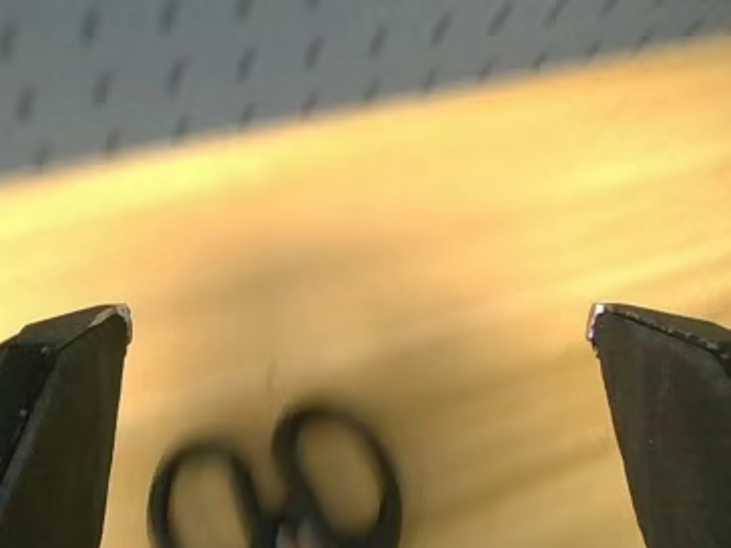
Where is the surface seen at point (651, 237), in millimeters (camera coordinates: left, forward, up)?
(-102, 292, 13)

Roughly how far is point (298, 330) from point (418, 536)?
7.3 cm

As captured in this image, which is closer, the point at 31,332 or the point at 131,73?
the point at 31,332

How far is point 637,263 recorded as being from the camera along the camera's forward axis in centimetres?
28.4

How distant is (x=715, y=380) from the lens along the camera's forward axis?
82 mm

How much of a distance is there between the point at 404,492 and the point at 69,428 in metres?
0.159

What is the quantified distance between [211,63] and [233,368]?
0.366ft

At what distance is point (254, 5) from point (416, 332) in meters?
0.123

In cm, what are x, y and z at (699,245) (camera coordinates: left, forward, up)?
(-11.9, 29.3, 1.0)

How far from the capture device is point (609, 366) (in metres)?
0.109

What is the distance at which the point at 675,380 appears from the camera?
90 mm

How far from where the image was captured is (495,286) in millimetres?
270

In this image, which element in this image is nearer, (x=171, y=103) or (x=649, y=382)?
(x=649, y=382)

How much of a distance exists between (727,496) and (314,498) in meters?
0.150

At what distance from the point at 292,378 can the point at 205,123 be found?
113mm

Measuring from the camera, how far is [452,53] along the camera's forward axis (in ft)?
1.063

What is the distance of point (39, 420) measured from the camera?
0.230ft

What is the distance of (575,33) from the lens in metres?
0.340

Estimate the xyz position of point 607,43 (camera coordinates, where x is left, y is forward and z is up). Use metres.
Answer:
(-0.103, 0.348, 0.099)

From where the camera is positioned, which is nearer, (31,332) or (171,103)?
(31,332)

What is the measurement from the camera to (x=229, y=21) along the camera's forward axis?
0.877 feet
